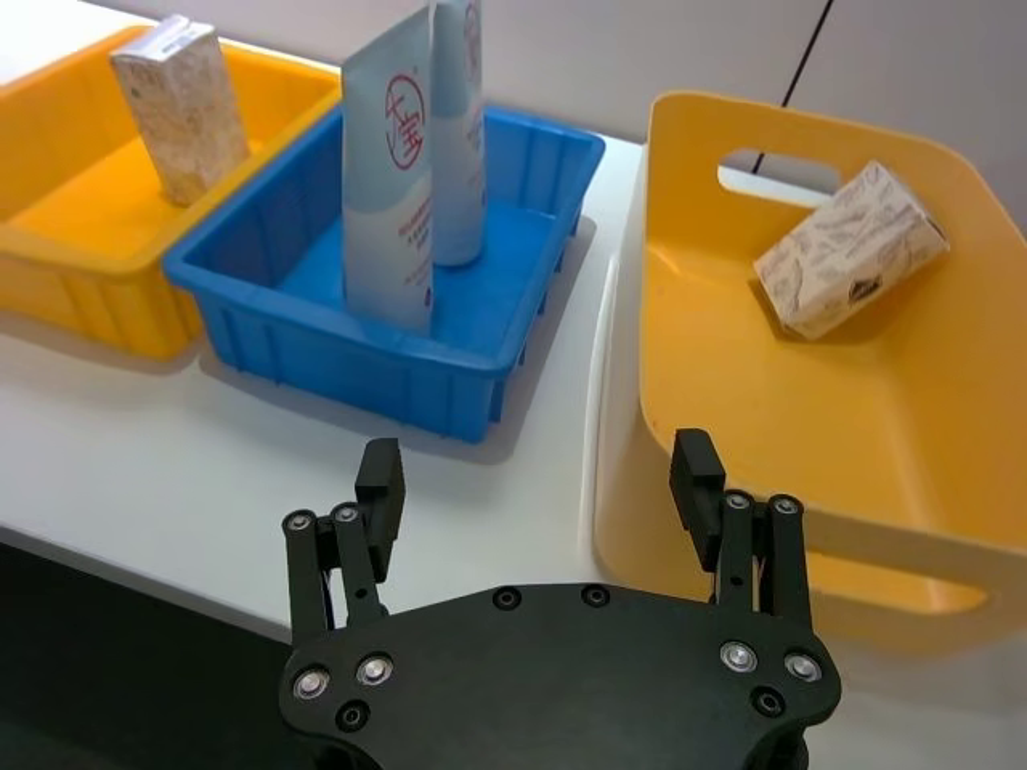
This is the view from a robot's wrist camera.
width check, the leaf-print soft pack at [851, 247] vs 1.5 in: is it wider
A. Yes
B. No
A
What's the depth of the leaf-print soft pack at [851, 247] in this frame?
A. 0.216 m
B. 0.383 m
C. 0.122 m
B
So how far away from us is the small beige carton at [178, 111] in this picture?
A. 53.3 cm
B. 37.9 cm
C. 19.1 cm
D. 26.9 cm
B
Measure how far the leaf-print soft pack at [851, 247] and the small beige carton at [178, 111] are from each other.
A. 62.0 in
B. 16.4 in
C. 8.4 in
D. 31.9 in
B
